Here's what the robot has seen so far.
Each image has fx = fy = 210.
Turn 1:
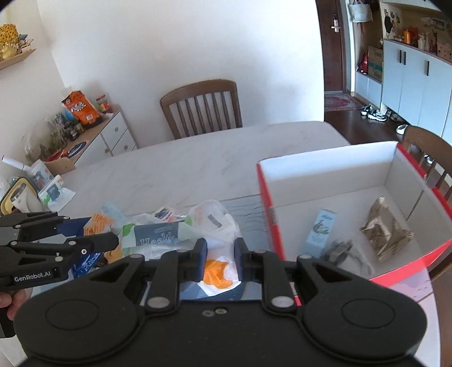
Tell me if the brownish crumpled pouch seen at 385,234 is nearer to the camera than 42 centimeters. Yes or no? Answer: Yes.
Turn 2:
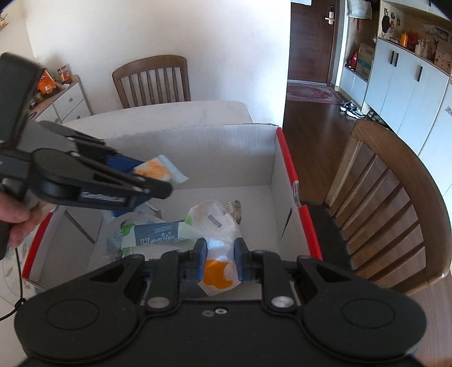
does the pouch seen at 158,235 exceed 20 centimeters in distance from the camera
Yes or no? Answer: No.
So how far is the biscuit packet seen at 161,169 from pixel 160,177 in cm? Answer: Around 1.2 centimeters.
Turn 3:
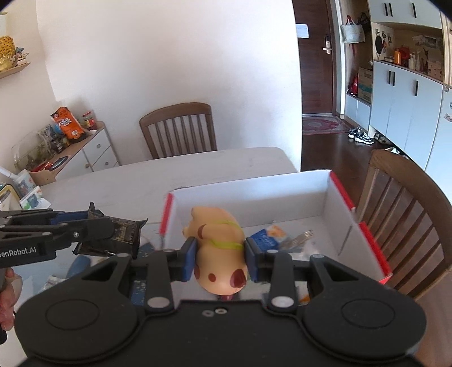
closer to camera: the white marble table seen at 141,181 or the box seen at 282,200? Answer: Should be the box.
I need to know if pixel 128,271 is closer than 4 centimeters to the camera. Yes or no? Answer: No.
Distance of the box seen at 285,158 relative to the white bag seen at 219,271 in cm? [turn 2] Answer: Approximately 13.8 centimeters.
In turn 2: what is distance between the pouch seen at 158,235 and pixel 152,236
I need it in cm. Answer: That's roughly 0.6 centimeters.
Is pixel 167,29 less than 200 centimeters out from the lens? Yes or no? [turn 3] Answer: Yes.
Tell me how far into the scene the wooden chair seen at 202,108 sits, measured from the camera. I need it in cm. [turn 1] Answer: I'd say 118.5 centimeters.
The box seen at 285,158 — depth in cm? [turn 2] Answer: That's 21.0 centimeters.
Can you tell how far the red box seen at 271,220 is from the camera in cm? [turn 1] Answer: Approximately 25.4 centimeters.
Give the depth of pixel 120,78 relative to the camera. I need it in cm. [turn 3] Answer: 102.6 centimeters or so.
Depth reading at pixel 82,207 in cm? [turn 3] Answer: Close to 54.1 centimeters.
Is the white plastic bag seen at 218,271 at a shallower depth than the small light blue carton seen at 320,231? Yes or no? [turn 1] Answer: Yes.
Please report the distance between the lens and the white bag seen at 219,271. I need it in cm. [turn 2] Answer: About 12.5 centimeters from the camera.
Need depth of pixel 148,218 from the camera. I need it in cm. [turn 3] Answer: Maybe 46.5 centimeters.
